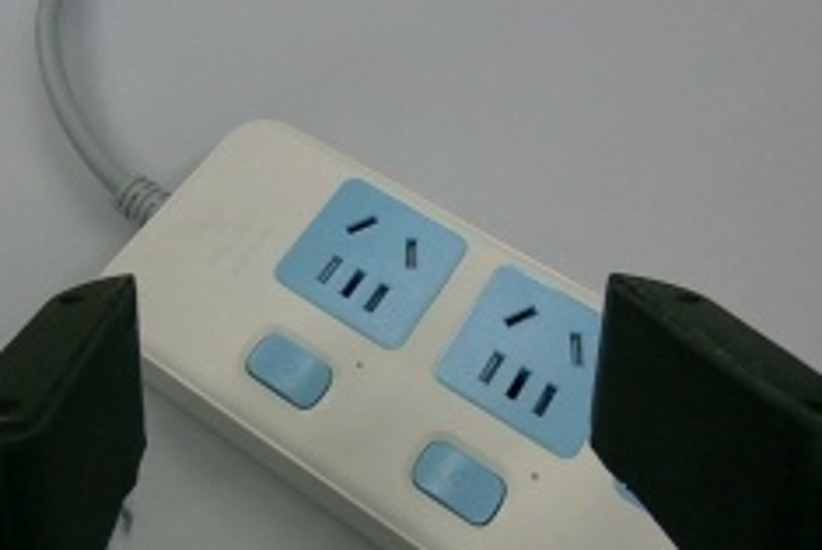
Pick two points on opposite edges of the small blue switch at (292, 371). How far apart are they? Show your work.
Physical size: about 1.8 cm
Endpoints: (257, 348), (324, 393)
Size in pixels = sqrt((324 - 257)^2 + (393 - 348)^2) = 81 px
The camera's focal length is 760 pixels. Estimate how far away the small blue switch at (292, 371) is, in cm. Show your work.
Depth = focal length * physical size / size in pixels = 760 * 1.8 / 81 = 16.9 cm
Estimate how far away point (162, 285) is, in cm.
17.5
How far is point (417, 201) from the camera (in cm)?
18.5
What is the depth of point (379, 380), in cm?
16.4
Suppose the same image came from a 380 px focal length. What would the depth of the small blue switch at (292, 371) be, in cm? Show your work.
Depth = focal length * physical size / size in pixels = 380 * 1.8 / 81 = 8.4 cm
